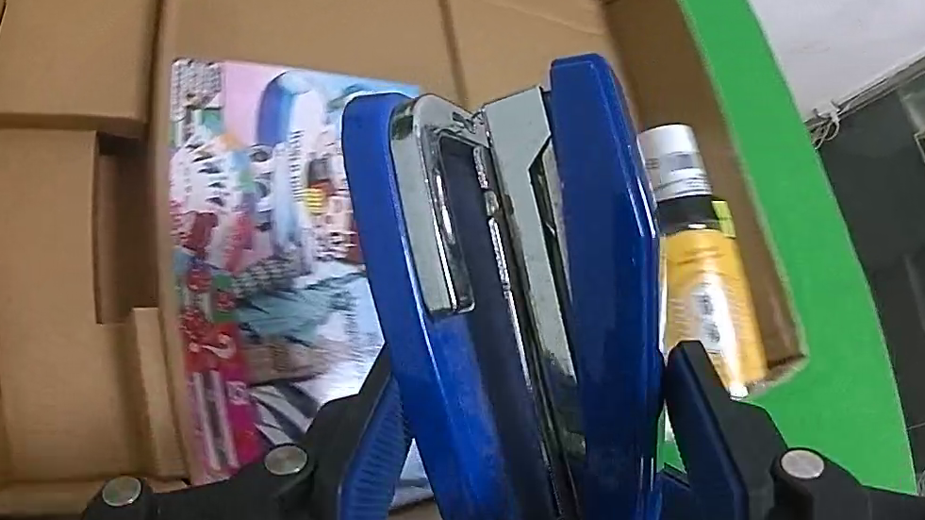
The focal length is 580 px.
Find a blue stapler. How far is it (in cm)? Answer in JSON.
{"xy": [504, 225], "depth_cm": 11.8}
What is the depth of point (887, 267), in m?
2.206
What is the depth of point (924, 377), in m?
2.022
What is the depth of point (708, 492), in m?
0.084
